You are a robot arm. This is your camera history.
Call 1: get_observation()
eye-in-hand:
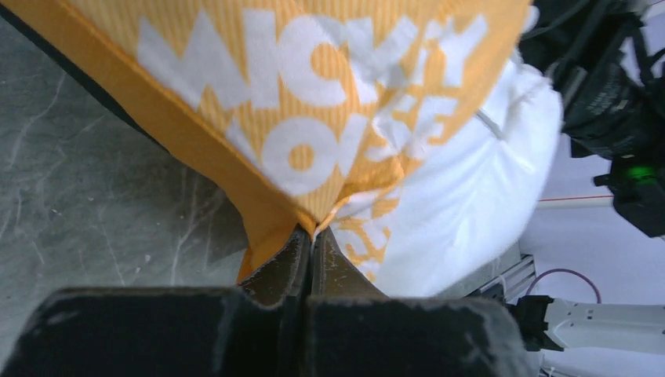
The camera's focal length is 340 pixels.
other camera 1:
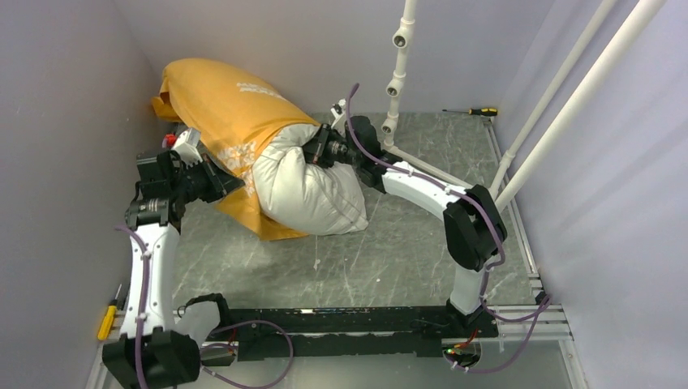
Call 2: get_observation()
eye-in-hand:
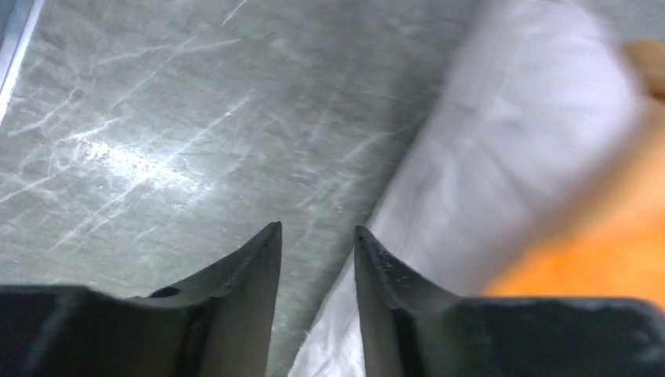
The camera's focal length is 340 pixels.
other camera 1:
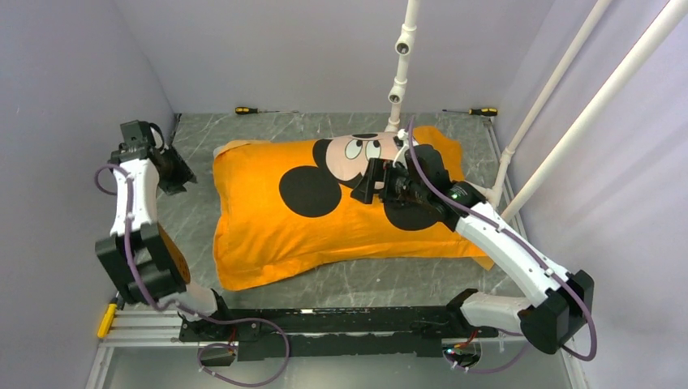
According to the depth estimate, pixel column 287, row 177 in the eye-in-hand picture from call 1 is 13.1cm from the camera.
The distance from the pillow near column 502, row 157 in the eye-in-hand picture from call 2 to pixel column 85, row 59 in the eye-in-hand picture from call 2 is 26.3cm.
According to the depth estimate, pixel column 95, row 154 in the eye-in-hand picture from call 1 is 30.0cm from the camera.
